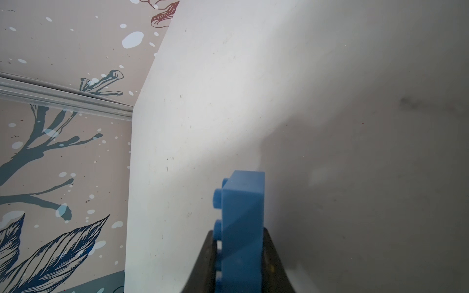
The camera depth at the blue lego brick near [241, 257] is 2.8 inches.
